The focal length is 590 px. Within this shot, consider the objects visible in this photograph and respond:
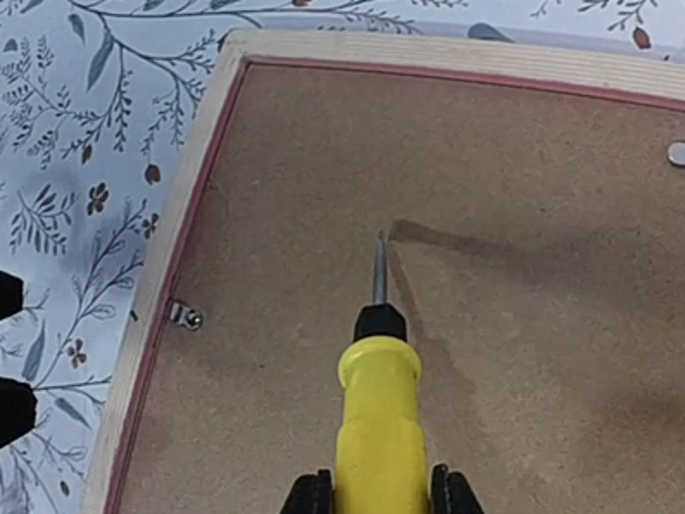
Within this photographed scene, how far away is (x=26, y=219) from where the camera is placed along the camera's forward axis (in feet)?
1.018

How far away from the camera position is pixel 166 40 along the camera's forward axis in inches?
11.52

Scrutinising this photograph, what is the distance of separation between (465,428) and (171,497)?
121 millimetres

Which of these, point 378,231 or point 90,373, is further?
point 90,373

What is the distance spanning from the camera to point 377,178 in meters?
0.207

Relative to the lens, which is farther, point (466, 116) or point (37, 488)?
point (37, 488)

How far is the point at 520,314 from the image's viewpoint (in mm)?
177

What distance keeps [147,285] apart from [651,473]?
19.7cm

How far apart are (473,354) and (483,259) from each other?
31 mm

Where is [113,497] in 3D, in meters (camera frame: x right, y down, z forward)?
(-0.097, 0.103, 0.224)

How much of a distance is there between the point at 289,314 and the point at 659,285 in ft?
0.413

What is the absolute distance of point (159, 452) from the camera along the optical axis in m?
0.223

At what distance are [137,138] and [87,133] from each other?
0.044 meters

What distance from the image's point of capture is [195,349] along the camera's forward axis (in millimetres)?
225

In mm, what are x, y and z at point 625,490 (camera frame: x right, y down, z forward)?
(83, 72, 152)

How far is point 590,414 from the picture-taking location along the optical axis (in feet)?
0.531

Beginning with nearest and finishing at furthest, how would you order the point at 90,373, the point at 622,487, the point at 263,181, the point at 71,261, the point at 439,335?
1. the point at 622,487
2. the point at 439,335
3. the point at 263,181
4. the point at 90,373
5. the point at 71,261

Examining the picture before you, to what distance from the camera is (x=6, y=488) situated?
0.276 metres

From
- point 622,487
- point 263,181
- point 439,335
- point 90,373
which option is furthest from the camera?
point 90,373

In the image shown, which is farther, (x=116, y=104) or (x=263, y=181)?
(x=116, y=104)

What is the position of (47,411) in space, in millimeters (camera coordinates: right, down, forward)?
(-151, 82, 271)

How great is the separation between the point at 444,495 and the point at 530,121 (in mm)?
140

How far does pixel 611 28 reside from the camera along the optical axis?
0.640 feet
